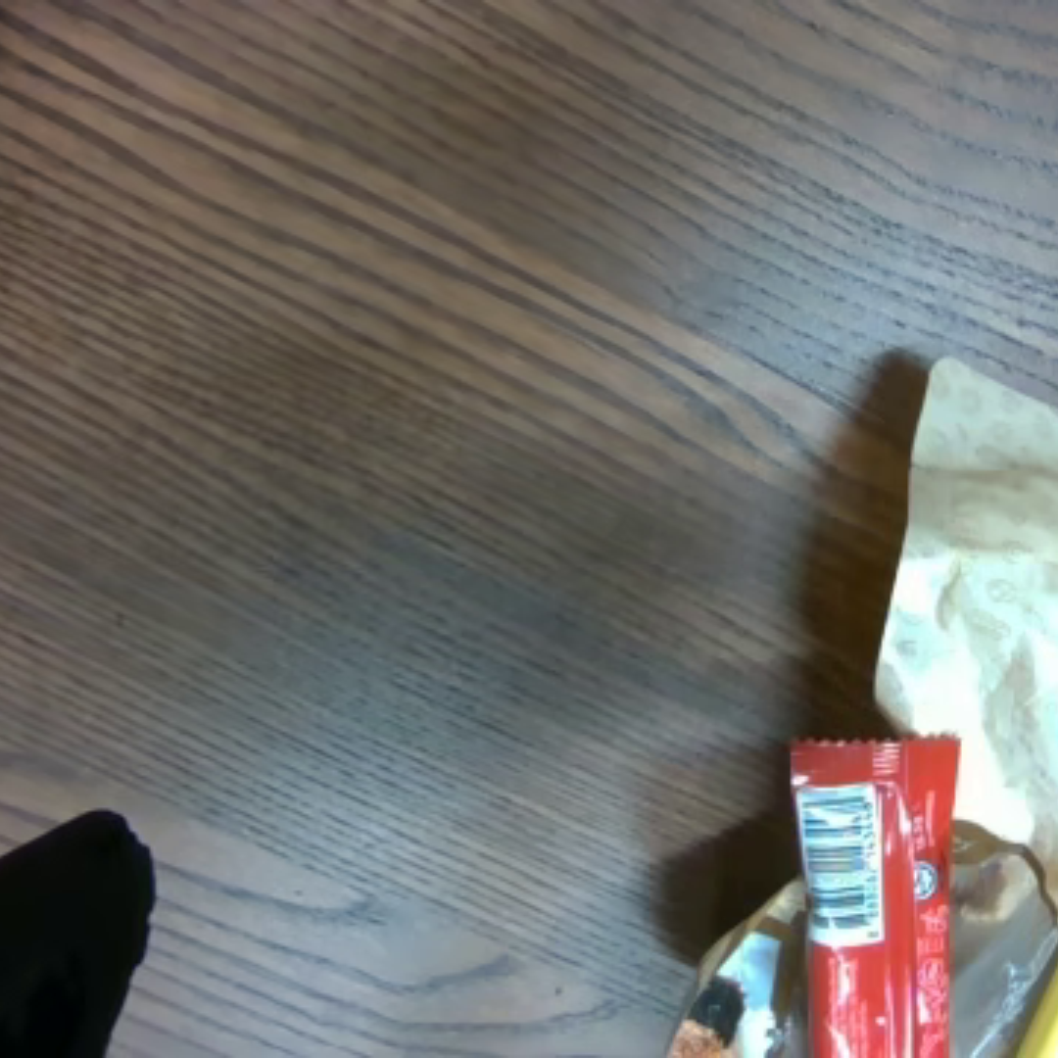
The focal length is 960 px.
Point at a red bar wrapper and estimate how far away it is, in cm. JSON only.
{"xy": [874, 789], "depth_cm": 18.9}
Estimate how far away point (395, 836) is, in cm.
23.7
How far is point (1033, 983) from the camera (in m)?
0.20
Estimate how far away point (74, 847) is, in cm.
8.3
